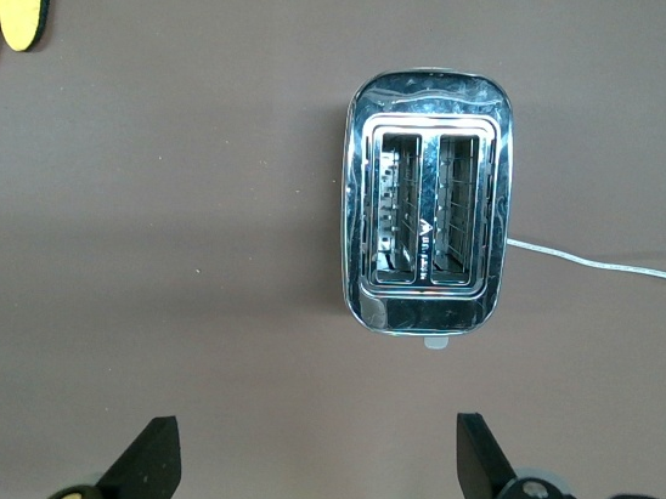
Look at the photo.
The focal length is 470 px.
Query: How far does the camera sit from the spot at column 615, row 0 in centimeters? Round it. Use a full sentence.
Result: From the viewpoint of this photo, the spot at column 615, row 0 is 55 cm away.
Query: From the camera's point of view, is the spot at column 622, row 147 more than 40 cm away? Reply YES or NO.
Result: YES
Query: Checking: how far is the spot at column 218, row 214 from my camera right now in centimeters? Round it. Use a full sentence.
Result: The range from the camera to the spot at column 218, row 214 is 63 cm.
Query: Distance of the spot at column 548, row 338 from the lens in centimeters? Round it. Use a full sentence.
Result: The range from the camera to the spot at column 548, row 338 is 63 cm.
Query: How far is the spot at column 615, row 0 to the spot at column 622, row 147 in centimeters? Round it. Use a full sentence.
Result: The actual distance between the spot at column 615, row 0 and the spot at column 622, row 147 is close to 18 cm.
Query: Let me know the depth of the spot at column 171, row 32. I need it in centimeters. Round it. Use a full sentence.
Result: Seen from the camera, the spot at column 171, row 32 lies at a depth of 59 cm.
Query: How far is the spot at column 133, row 72 from me, looking through this camera in centimeters? Round it. Use a full sentence.
Result: The range from the camera to the spot at column 133, row 72 is 60 cm.
